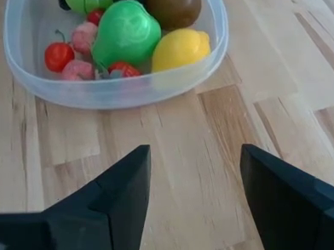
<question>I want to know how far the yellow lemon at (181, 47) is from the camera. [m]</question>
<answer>It's about 0.206 m away.</answer>
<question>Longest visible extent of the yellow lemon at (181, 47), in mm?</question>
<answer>Looks like 43 mm.</answer>
